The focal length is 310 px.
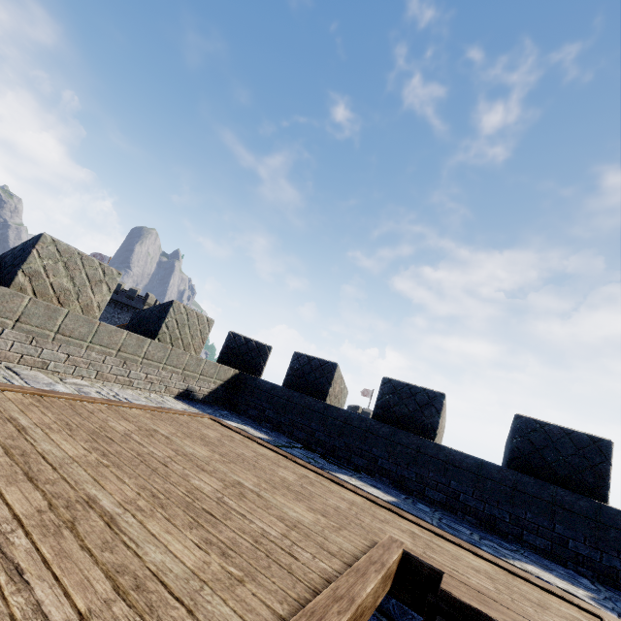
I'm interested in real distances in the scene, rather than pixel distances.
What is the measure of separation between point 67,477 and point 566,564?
6.49 m

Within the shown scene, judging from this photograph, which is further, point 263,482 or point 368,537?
point 263,482

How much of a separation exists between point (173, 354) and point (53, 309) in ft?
7.83

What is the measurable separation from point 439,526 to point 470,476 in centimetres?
159

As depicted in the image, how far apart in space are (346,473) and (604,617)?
3326 mm

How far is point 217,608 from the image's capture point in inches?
57.7

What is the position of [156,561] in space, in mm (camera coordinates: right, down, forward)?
(-809, 1319, 1633)

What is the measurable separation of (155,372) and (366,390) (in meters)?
52.0

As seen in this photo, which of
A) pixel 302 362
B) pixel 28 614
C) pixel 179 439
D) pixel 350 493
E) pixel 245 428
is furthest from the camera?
pixel 302 362

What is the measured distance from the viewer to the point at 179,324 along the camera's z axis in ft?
23.3

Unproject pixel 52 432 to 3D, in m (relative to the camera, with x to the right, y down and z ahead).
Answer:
(-2.31, 1.09, 2.78)

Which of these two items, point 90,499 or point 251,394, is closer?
point 90,499

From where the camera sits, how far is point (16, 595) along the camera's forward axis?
1.18 metres

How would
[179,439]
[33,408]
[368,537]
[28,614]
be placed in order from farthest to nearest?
[179,439], [33,408], [368,537], [28,614]

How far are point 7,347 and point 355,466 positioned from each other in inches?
245

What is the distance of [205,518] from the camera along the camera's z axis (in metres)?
2.24

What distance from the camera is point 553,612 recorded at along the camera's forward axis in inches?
110

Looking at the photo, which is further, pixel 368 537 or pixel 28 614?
pixel 368 537

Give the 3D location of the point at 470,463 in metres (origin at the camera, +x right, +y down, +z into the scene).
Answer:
(2.84, 2.72, 5.53)

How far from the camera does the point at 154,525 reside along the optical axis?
6.37 feet

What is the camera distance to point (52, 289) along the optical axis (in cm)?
504

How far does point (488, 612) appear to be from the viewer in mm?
2195

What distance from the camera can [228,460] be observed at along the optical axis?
3.82 m
